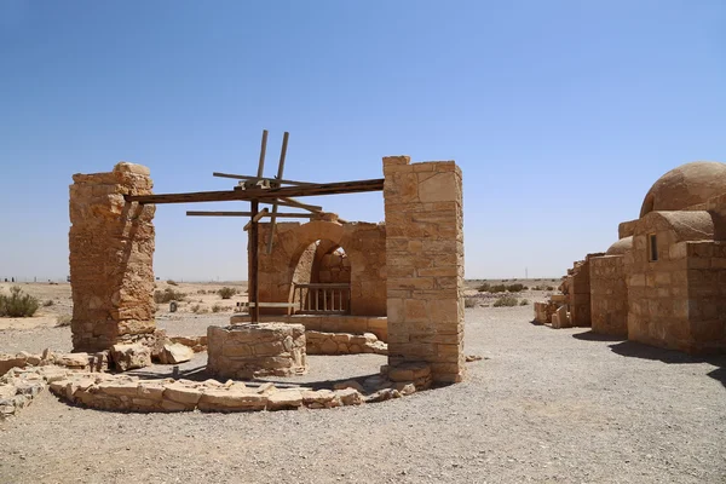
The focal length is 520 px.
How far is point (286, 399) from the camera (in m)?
5.699
